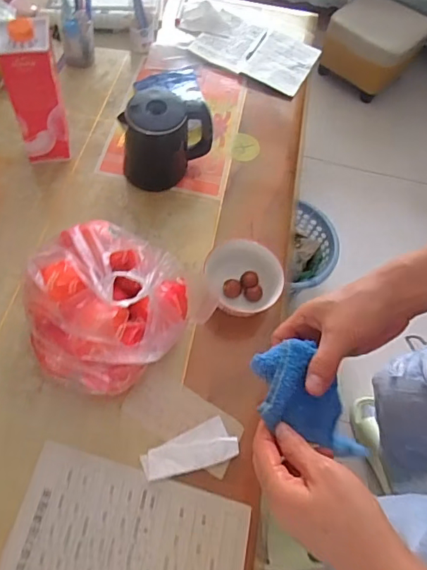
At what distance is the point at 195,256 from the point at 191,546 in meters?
0.418

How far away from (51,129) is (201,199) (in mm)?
325

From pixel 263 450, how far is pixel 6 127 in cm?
84.8

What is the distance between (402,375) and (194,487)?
0.345 meters

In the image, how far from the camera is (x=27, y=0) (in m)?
1.133

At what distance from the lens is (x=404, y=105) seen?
179.0 centimetres

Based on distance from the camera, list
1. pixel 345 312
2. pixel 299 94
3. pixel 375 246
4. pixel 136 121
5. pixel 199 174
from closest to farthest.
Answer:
pixel 345 312, pixel 136 121, pixel 199 174, pixel 299 94, pixel 375 246

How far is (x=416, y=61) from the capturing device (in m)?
1.777

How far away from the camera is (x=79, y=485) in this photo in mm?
707

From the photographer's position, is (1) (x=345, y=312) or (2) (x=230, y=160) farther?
(2) (x=230, y=160)

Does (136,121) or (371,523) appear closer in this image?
(371,523)

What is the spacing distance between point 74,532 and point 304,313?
46.5 cm

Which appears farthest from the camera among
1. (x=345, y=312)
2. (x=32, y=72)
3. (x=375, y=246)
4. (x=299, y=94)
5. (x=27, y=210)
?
(x=375, y=246)

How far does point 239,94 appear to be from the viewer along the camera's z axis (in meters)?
1.077

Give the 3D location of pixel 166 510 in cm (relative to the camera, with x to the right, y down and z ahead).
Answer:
(-6.9, 29.0, 71.2)

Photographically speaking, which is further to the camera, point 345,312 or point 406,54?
point 406,54

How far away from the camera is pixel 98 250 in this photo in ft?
2.078

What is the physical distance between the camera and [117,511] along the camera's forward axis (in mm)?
707

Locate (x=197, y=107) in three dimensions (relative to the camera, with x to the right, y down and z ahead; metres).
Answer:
(-0.028, -0.326, 0.808)

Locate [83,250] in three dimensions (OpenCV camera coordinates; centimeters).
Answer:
(-18.5, -5.3, 65.0)

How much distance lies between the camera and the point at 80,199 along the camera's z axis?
2.877 feet

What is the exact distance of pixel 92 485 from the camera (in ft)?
2.330

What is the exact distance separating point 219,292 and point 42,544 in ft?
1.417
